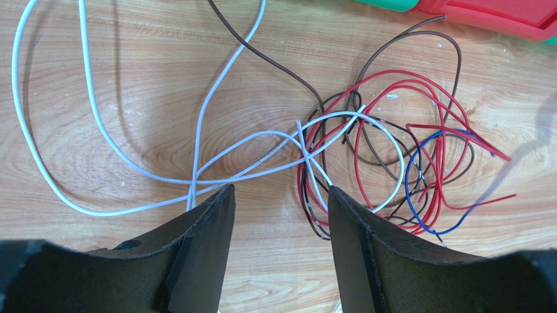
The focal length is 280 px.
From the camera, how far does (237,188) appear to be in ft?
0.535

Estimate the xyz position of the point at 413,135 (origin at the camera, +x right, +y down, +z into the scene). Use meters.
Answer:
(0.093, -0.017, 0.199)

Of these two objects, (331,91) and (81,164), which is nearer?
(81,164)

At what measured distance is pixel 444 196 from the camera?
0.222 meters

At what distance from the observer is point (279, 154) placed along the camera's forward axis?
0.555 feet

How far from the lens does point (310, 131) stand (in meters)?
0.174

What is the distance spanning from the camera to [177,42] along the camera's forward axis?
141mm

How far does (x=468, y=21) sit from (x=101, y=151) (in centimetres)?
22.0

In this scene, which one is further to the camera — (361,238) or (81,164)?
(81,164)

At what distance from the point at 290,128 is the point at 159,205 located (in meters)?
0.085

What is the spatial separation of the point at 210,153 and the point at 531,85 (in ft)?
0.903

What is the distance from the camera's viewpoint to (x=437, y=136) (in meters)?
0.210

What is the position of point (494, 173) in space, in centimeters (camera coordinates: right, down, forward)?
(18.2, 1.2, 24.0)

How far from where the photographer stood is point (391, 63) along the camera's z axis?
188 millimetres

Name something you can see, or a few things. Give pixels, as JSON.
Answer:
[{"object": "white cable", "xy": [128, 161]}]

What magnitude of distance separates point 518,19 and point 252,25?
0.549ft

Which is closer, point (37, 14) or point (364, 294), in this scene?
point (364, 294)

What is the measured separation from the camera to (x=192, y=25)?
143mm
